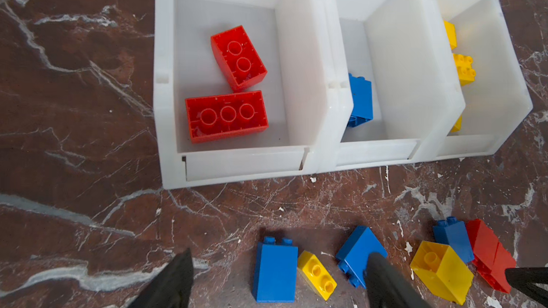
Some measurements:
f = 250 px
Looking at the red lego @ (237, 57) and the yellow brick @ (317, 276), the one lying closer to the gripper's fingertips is the yellow brick.
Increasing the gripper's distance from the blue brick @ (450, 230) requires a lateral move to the left.
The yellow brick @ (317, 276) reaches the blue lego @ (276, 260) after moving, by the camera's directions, 3.3 cm to the left, 1.2 cm up and 0.1 cm back.
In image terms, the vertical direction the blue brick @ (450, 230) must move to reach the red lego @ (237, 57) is up.
